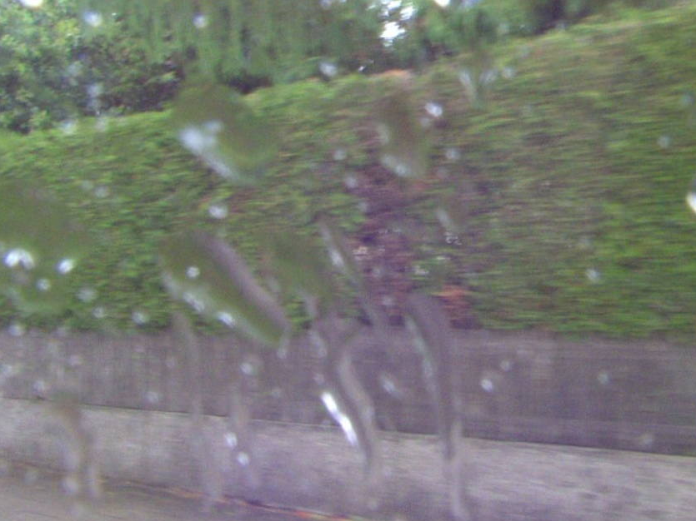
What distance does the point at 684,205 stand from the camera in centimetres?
376

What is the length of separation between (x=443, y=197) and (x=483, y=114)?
47 centimetres

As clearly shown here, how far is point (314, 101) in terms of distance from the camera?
5.15m

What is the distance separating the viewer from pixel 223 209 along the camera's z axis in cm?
528

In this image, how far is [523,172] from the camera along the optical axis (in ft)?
13.8

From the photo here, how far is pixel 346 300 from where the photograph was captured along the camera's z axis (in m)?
4.75

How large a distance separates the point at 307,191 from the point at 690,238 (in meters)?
2.21

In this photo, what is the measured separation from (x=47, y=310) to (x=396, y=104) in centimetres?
333

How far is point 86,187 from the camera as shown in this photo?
622cm

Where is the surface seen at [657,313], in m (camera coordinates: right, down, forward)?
(1.49, 0.24, 3.85)

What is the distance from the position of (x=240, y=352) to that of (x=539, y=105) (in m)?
2.48

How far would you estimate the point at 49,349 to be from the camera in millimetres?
6548

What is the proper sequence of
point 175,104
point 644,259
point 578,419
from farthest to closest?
point 175,104
point 578,419
point 644,259

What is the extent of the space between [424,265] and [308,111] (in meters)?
1.25

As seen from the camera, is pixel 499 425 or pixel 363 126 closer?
pixel 499 425

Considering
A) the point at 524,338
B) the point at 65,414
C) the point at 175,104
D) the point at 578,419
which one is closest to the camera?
the point at 524,338

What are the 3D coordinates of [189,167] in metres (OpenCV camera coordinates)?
(-1.03, -0.58, 5.50)

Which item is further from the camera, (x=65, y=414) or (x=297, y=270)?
(x=65, y=414)

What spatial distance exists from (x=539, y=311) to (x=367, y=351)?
1.09 m

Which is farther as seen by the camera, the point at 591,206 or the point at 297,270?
the point at 297,270

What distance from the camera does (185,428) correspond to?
18.2 ft

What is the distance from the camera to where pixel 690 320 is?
12.3 feet

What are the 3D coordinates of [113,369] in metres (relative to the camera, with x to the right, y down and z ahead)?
(-1.72, 0.79, 6.15)
